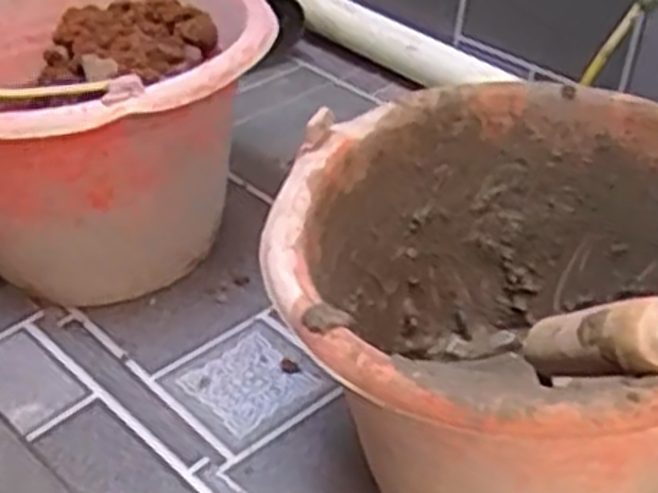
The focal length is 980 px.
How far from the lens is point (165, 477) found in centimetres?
61.2

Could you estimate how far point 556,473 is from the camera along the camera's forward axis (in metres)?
0.462

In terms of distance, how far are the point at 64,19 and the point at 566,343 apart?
52.0cm

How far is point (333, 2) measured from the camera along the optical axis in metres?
1.067

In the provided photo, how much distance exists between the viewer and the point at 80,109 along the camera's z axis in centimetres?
62.4

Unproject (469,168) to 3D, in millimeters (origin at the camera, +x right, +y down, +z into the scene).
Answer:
(92, -51, 632)

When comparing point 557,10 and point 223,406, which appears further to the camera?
point 557,10

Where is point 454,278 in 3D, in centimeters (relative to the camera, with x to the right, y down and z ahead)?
(8.5, 2.2, 65.8)

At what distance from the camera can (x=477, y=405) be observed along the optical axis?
0.405m

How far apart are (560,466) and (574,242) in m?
0.227

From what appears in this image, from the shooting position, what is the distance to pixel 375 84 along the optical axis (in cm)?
103.7

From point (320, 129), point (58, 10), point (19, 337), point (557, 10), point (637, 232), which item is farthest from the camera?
point (557, 10)

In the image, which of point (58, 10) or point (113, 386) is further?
point (58, 10)

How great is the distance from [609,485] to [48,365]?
400 mm

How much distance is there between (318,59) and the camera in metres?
1.090

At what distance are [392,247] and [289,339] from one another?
0.129m

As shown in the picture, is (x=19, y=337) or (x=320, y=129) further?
(x=19, y=337)

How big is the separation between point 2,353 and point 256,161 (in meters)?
0.300

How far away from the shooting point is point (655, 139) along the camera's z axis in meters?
0.585

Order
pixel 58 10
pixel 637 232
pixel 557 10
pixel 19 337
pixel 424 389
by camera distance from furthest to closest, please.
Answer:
pixel 557 10 > pixel 58 10 > pixel 19 337 > pixel 637 232 > pixel 424 389

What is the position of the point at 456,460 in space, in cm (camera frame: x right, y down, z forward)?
(6.2, 10.4, 47.3)

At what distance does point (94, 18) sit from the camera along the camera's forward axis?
0.803 m

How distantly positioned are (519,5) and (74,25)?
0.516 m
